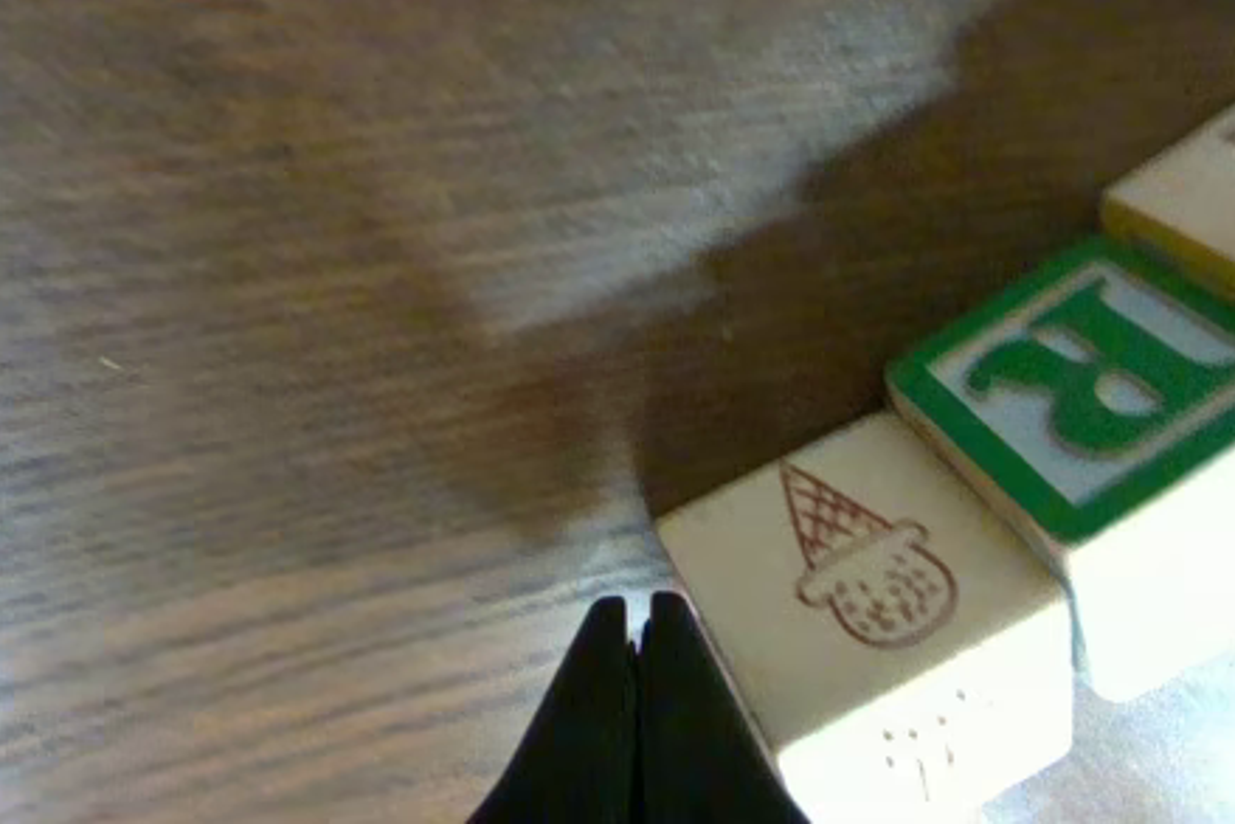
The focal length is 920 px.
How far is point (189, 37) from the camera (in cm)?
6.3
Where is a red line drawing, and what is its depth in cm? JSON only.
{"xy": [879, 580], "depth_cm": 8.6}
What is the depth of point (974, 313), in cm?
9.8
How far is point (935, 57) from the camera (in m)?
0.084
